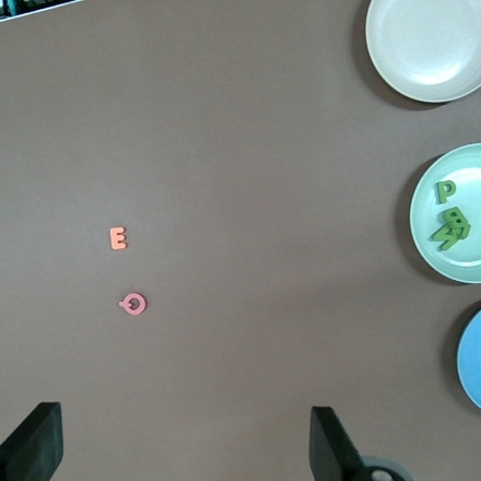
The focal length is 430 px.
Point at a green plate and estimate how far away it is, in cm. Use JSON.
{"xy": [480, 202], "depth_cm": 61.6}
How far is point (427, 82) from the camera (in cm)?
60.2
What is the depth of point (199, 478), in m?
0.667
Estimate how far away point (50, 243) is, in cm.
63.6
